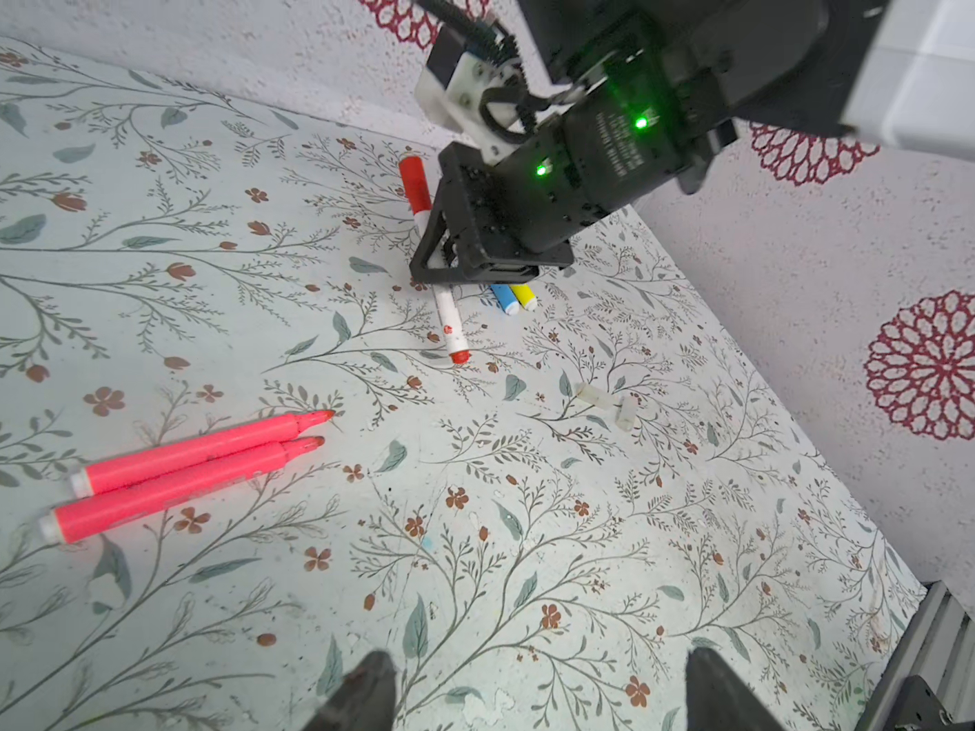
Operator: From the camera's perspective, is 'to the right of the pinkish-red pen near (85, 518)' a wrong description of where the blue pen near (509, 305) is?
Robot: no
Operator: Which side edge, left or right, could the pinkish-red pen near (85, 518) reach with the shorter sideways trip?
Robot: left
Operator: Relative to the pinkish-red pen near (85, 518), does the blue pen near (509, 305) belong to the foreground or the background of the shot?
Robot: the background
